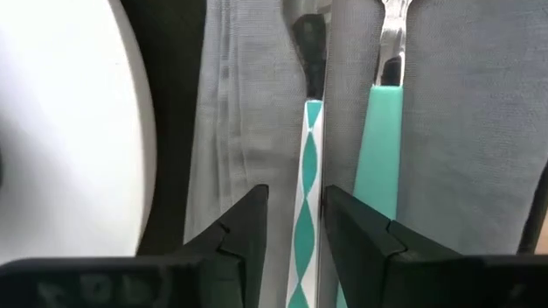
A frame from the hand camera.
What distance separates the slim patterned handle seen at (304, 171) from the camera, in centimeters?
Answer:
Approx. 10.7 centimeters.
Check which of the surface at (66, 186) and the plain handle seen at (384, 135) is farther from the camera.
Answer:
The surface at (66, 186).
If I'm looking through this camera, how far away is the napkin seen at (232, 127), in centimeters?
Answer:
Approx. 11.6 centimeters.
Is the distance from the camera to the surface at (38, 238) greater than the distance to the surface at (36, 45)?
Answer:
Yes.
What's nearer the camera in this picture, the surface at (504, 207) or the surface at (152, 231)?
Answer:
The surface at (504, 207).
Depth of the surface at (486, 202) from the viewer, in centimeters?
Answer:
Approx. 9.4 centimeters.
Estimate the camera's range to the surface at (224, 80). I need it in centimeters.
Answer:
Approx. 11.2 centimeters.
